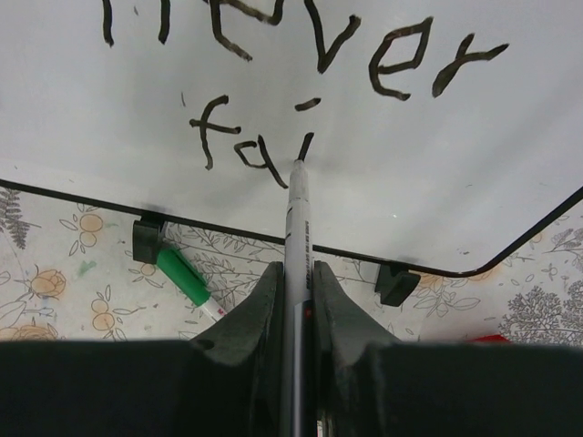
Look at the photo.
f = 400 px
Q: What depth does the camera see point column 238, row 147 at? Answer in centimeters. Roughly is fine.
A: 18 centimeters
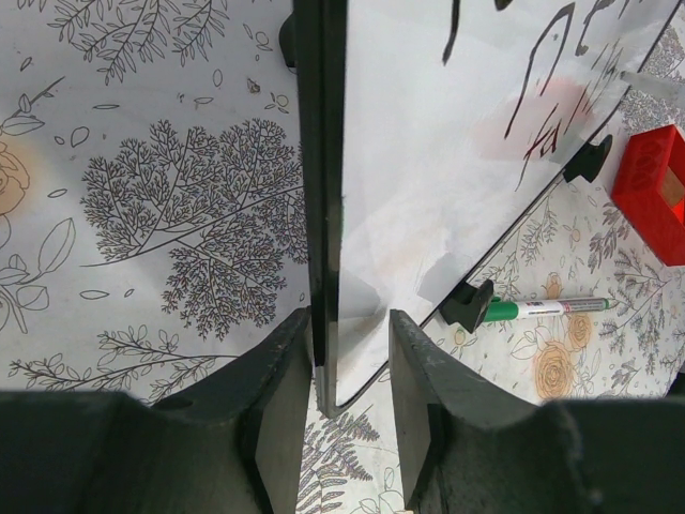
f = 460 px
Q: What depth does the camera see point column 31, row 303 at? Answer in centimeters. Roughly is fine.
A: 16 centimeters
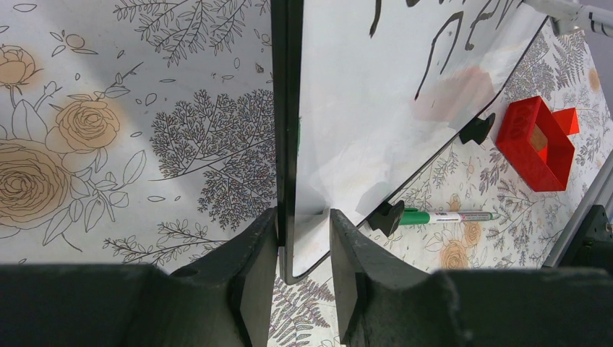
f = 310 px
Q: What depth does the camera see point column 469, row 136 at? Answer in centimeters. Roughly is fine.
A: 31 centimeters
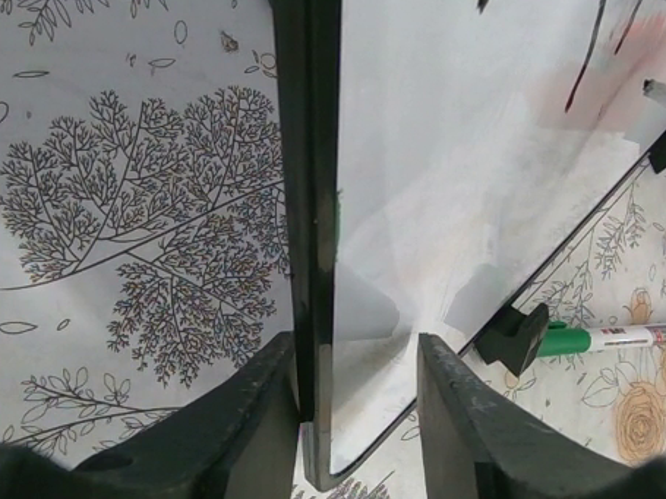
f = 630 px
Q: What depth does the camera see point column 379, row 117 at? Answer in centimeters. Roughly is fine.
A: 9 centimeters
